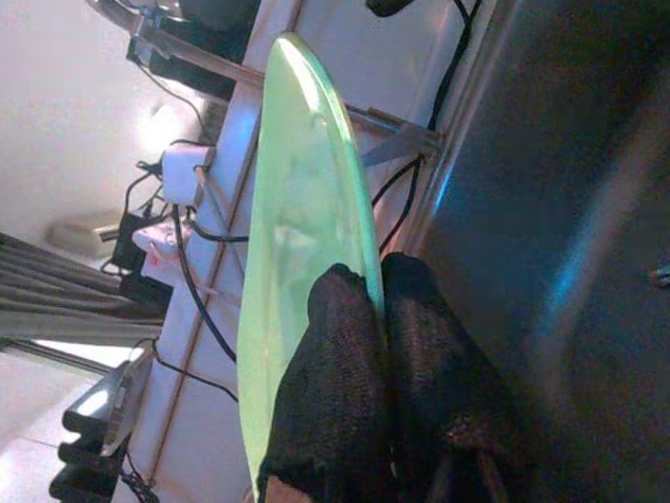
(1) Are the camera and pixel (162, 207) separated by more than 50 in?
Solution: no
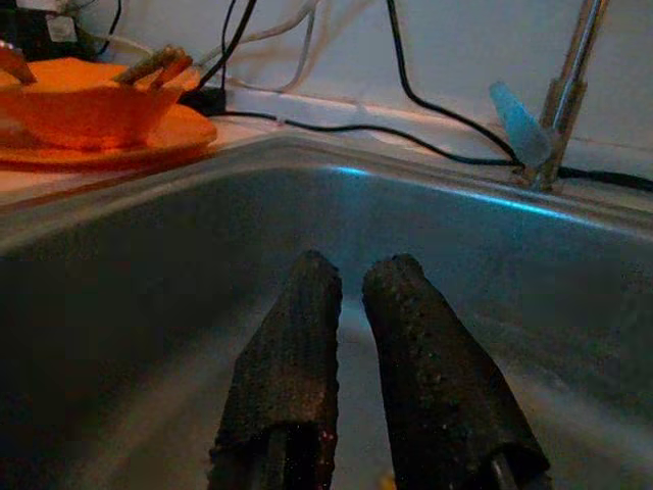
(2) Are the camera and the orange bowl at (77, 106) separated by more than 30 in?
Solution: no
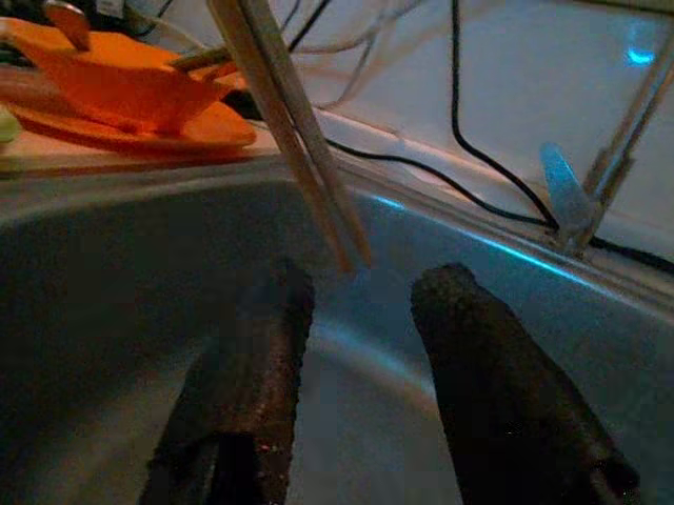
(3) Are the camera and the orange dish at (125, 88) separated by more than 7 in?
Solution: yes
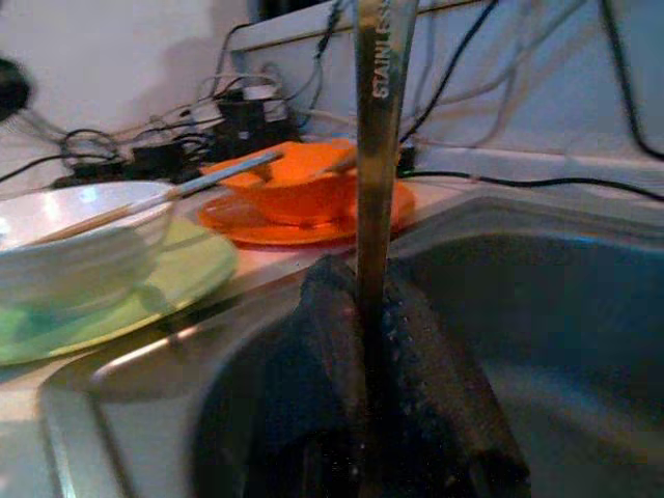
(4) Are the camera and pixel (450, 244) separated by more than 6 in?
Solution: yes
